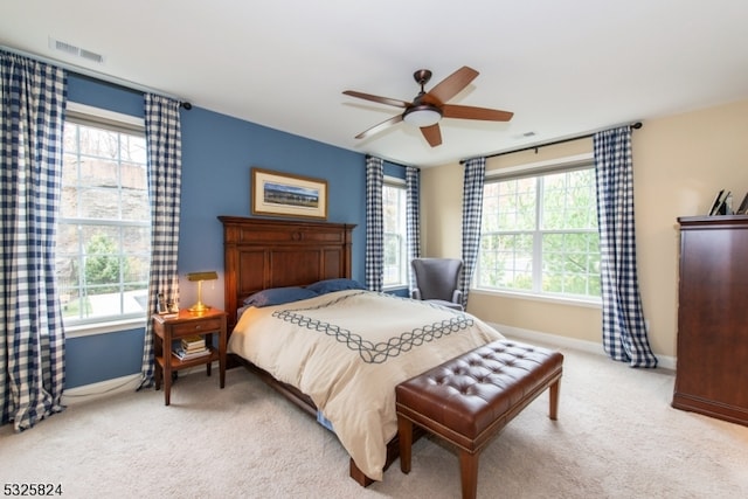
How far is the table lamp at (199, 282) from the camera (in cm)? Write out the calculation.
Opposite edges: (203, 271), (203, 312)
Real span: about 36.8 cm
Apparent span = 312 - 271 = 41 px
Focal length: about 330 px
Distance = focal length * real span / apparent span = 330 * 36.8 / 41 = 296.2 cm
